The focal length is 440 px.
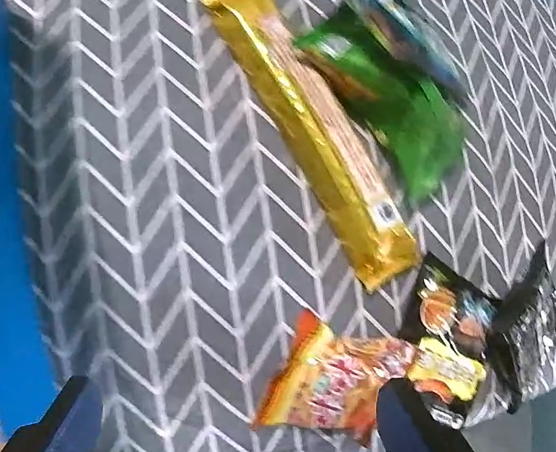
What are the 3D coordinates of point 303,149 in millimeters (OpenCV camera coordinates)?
(15, -45, 259)

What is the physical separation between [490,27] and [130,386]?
39.8 cm

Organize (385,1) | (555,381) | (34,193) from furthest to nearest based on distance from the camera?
(555,381) > (34,193) > (385,1)

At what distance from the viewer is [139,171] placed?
24.8 cm

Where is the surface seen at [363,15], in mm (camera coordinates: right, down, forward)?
(46, -109, 208)

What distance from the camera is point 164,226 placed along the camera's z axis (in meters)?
0.25

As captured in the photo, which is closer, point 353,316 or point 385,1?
point 385,1

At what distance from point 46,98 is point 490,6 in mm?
372

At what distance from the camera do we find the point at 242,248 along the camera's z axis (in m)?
0.26

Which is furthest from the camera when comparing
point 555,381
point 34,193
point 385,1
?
point 555,381

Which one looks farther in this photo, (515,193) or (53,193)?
(515,193)

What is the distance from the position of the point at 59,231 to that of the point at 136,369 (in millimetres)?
92

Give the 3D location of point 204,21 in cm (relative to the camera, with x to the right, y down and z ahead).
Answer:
(-4.6, -13.6, 26.8)

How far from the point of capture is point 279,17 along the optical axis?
9.87 inches

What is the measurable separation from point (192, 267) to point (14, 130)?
0.460ft

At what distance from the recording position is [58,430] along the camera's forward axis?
76 mm

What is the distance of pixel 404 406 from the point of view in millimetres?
90

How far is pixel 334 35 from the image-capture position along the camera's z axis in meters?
0.24

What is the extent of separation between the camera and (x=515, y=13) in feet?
1.13

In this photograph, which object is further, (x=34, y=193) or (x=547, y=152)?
(x=547, y=152)

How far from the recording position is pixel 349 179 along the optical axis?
24.9 cm

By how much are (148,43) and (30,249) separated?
5.81 inches

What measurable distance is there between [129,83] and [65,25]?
0.07m
